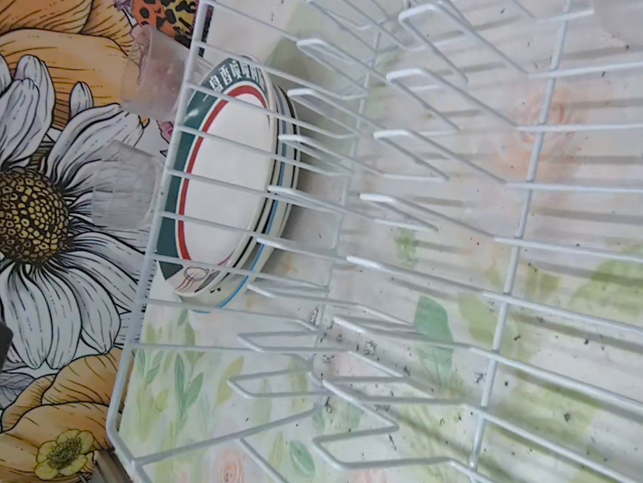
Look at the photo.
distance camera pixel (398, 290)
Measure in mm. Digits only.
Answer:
298
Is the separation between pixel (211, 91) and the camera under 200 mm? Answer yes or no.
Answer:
no
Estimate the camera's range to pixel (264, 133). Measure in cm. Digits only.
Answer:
43.1
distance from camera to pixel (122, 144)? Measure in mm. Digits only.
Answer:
704
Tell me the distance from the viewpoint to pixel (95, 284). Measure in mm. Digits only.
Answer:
706
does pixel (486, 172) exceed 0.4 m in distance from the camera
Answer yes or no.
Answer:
no
